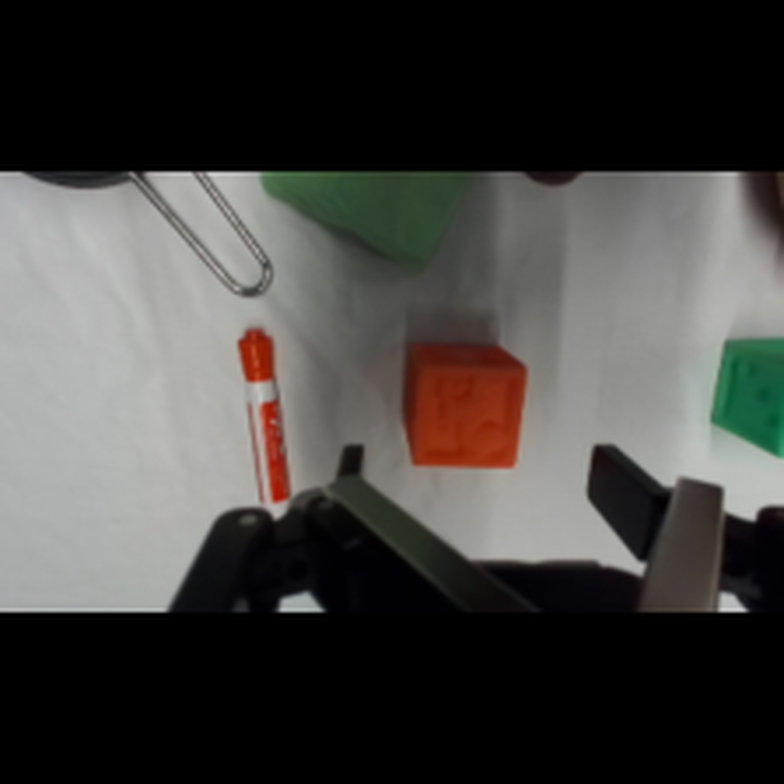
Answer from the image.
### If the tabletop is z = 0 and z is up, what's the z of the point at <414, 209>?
2.1 centimeters

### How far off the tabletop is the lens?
25.0 centimeters

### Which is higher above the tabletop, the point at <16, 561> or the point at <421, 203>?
The point at <421, 203>

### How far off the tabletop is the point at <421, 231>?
1.7 centimeters

